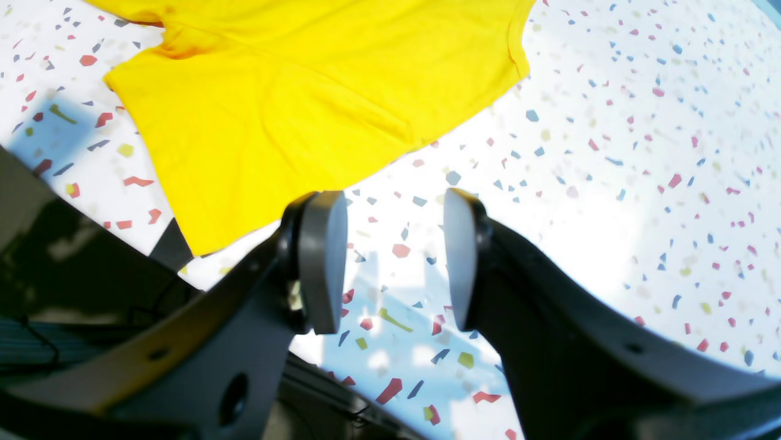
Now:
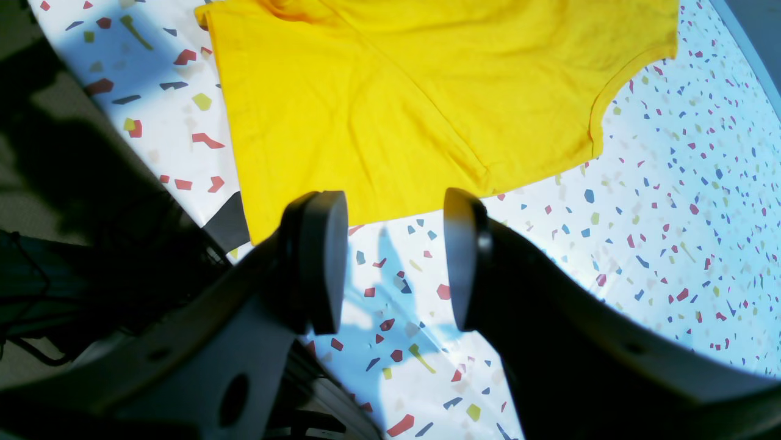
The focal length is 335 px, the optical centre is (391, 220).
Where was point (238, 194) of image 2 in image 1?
[174, 218]
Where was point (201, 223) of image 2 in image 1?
[147, 252]
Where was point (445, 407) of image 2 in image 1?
[433, 362]
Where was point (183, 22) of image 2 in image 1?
[97, 92]
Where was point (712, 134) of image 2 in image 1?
[655, 15]
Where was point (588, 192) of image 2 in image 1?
[529, 112]
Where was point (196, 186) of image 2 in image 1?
[136, 223]
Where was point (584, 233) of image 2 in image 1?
[538, 153]
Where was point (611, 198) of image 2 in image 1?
[557, 110]
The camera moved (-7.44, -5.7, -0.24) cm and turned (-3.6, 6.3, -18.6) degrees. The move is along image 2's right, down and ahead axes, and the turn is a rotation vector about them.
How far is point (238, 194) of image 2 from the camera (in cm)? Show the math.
Same point in image 1: (174, 218)
Lens distortion: small
Without the rotation = (174, 218) rotated by (3.6, -6.3, 18.6) degrees = (133, 114)
Shift in x = 133 − 238 = -105 px
Pixels from centre = 133 − 391 = -258 px
Depth = (focal length × move right − pixels from centre × move ahead) ÷ shift = (335 × (-7.44) − (-258) × (-0.24)) ÷ (-105) = (-2492.4 − 61.92) ÷ (-105) = -2554.32 ÷ (-105) = 24.3 cm
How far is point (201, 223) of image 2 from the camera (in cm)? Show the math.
Same point in image 1: (147, 252)
Lens distortion: small
Without the rotation = (147, 252) rotated by (3.6, -6.3, 18.6) degrees = (91, 140)
Shift in x = 91 − 201 = -110 px
Pixels from centre = 91 − 391 = -300 px
Depth = (focal length × move right − pixels from centre × move ahead) ÷ shift = (335 × (-7.44) − (-300) × (-0.24)) ÷ (-110) = (-2492.4 − 72) ÷ (-110) = -2564.4 ÷ (-110) = 23.3 cm
